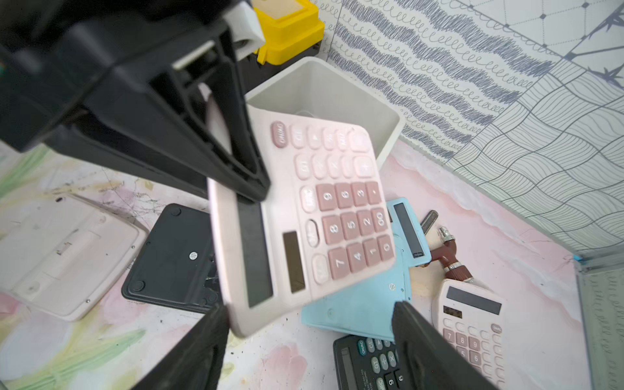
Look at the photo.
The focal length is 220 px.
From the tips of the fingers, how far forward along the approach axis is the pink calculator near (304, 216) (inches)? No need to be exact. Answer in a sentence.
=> Projected onto the approach axis, the distance from the fingertips to the pink calculator near (304, 216) comes to 2 in.
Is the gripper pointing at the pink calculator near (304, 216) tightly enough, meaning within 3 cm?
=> yes
